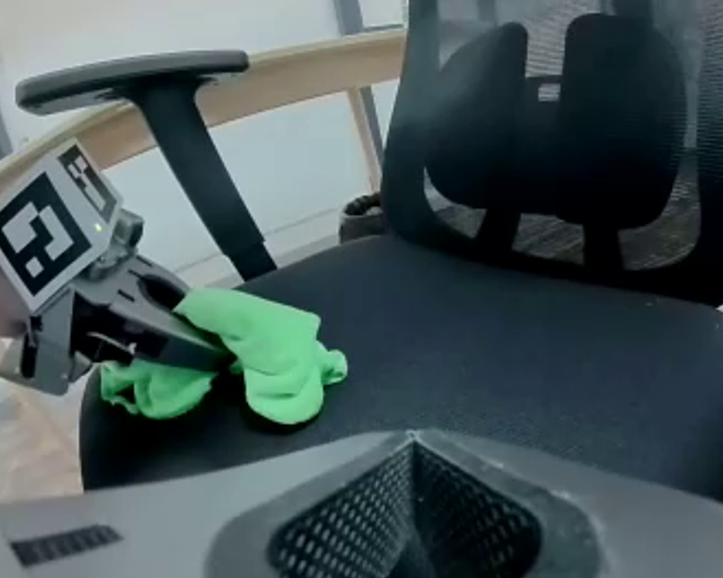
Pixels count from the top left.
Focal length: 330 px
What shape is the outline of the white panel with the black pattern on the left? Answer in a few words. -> roughly square
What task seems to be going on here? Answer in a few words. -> wiping a chair seat with a cloth
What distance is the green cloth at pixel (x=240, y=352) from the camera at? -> 22.7 cm.
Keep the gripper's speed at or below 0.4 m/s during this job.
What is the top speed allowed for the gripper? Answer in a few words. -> 0.4 m/s
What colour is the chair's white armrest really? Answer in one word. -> black
